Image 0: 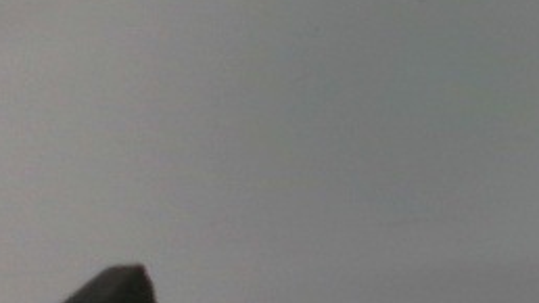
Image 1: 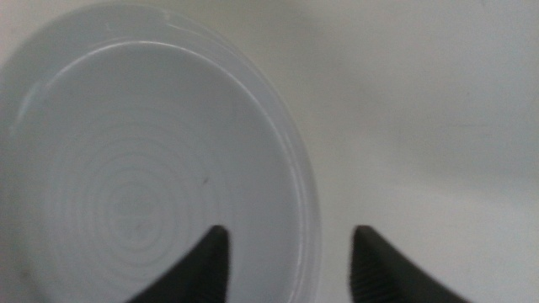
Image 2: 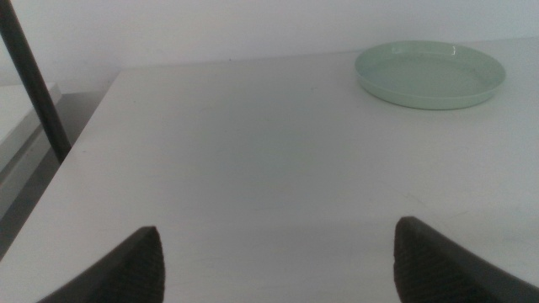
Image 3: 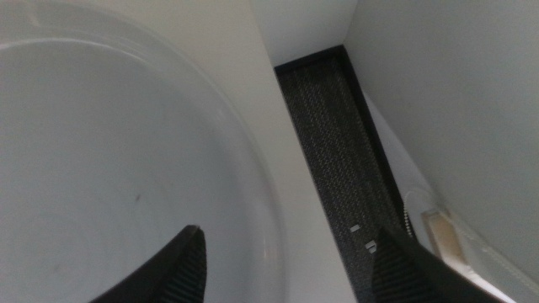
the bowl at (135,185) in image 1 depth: 19 cm.
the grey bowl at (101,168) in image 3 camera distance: 17 cm.
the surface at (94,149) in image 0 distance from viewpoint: 39 cm.
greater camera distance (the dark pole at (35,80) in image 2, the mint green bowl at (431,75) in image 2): The mint green bowl.
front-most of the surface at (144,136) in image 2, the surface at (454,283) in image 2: The surface at (454,283) in image 2.
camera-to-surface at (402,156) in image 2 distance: 38 cm.
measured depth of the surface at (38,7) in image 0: 49 cm.
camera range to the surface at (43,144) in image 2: 51 cm.
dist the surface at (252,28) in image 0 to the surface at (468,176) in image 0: 15 cm.
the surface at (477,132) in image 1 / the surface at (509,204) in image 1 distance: 3 cm.
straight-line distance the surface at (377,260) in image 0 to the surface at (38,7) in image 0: 26 cm.
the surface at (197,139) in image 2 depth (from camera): 43 cm.
